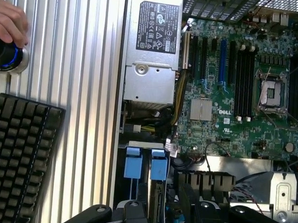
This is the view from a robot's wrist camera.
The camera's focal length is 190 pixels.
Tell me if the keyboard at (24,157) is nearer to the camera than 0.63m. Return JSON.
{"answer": true}

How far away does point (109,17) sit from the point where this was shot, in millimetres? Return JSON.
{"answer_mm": 409}

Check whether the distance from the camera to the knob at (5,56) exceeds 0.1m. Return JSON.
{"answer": true}

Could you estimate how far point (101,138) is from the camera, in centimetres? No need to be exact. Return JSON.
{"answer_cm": 40}

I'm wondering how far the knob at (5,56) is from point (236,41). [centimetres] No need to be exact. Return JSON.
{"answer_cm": 44}

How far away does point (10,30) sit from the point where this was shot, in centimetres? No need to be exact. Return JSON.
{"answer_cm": 34}

